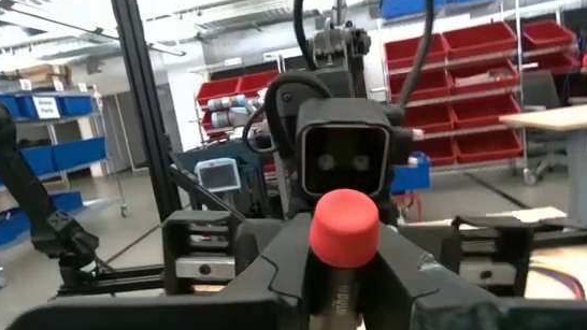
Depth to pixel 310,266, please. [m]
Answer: About 0.078 meters from the camera.
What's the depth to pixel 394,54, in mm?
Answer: Somewhere near 3454 millimeters.
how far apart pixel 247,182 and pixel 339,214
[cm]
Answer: Close to 253.5 centimeters.
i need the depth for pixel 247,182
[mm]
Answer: Somewhere near 2580 millimeters.
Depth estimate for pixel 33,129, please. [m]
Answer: That's 4.023 meters.
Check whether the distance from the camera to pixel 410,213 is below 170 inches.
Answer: yes
